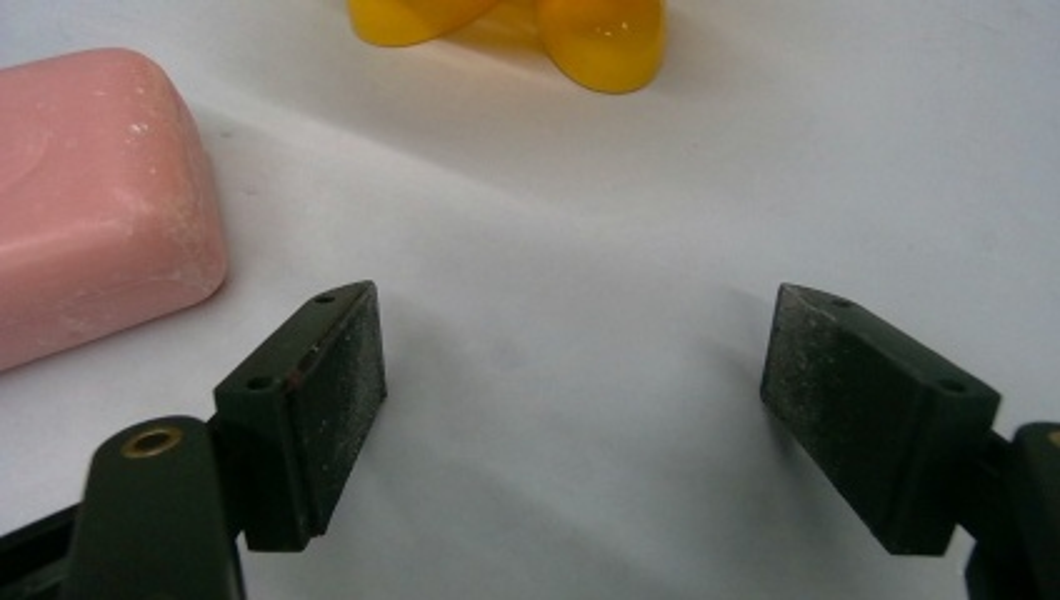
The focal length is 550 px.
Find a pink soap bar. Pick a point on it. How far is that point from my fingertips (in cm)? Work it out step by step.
Where the fingertips would meet: at (572, 331), depth ≈ 11.2 cm
Pink soap bar: at (111, 243), depth ≈ 9.0 cm
Ahead = object depth - fingertip depth = 9.0 - 11.2 = -2.2 cm
Right of the fingertips ≈ -7.8 cm
Down from the fingertips ≈ -1.6 cm
Total distance = √(ahead² + right² + down²) = √((-2.2)² + (-7.8)² + (-1.6)²) = 8.3 cm
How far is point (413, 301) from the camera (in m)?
0.11
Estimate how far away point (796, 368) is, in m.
0.08
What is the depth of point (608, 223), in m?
0.12
